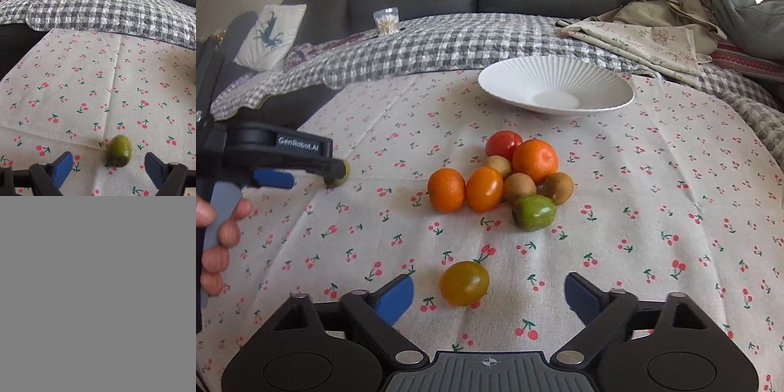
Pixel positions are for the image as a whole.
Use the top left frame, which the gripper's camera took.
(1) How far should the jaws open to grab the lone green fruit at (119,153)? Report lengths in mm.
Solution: 27mm
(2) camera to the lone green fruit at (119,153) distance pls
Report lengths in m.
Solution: 0.170m
